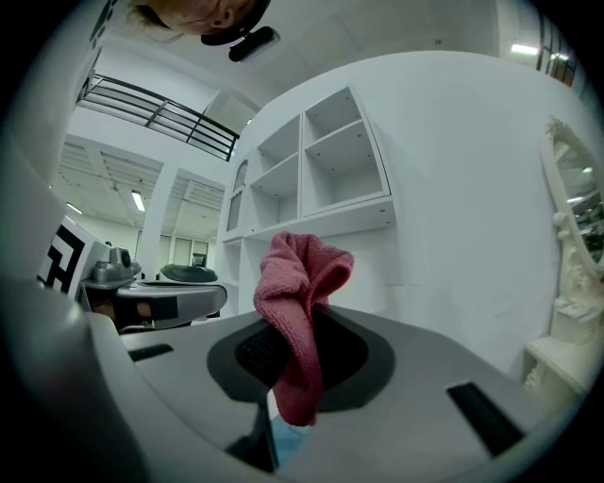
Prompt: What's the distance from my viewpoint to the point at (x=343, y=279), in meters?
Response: 0.099 meters

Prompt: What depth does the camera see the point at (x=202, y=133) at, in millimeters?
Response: 2179 millimeters

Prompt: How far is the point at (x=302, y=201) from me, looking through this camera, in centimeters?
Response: 49.5 centimeters

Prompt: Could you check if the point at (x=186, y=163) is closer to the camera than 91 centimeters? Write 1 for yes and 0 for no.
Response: 0

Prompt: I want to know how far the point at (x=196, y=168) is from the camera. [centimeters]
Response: 178.7 centimeters

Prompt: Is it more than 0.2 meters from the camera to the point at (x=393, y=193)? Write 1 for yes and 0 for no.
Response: 1

